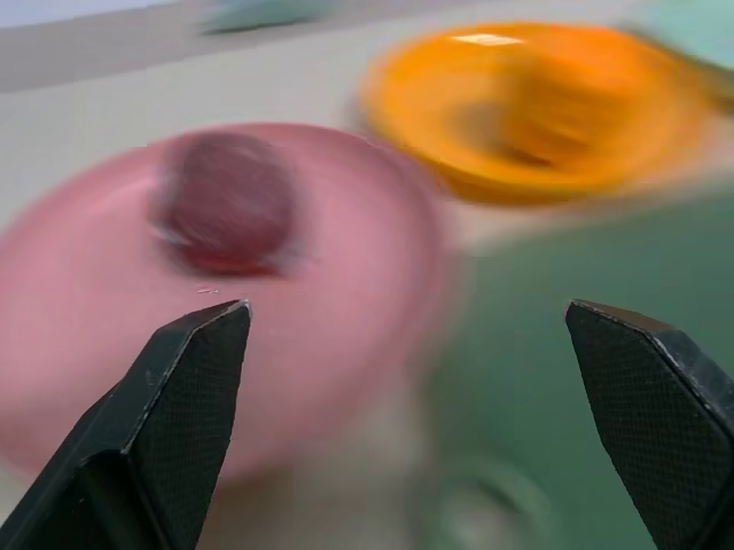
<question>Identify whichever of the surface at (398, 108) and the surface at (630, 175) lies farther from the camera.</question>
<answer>surface at (398, 108)</answer>
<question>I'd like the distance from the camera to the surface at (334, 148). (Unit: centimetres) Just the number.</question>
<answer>24.3</answer>
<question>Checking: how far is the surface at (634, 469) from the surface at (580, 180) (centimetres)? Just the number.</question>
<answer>18.2</answer>
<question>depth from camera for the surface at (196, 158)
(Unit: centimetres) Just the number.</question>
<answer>19.6</answer>
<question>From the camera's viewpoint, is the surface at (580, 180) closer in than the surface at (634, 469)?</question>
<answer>Nope</answer>
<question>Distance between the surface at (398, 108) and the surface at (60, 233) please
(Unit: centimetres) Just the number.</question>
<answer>19.7</answer>
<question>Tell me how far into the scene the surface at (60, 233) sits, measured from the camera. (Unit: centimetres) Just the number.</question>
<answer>20.9</answer>
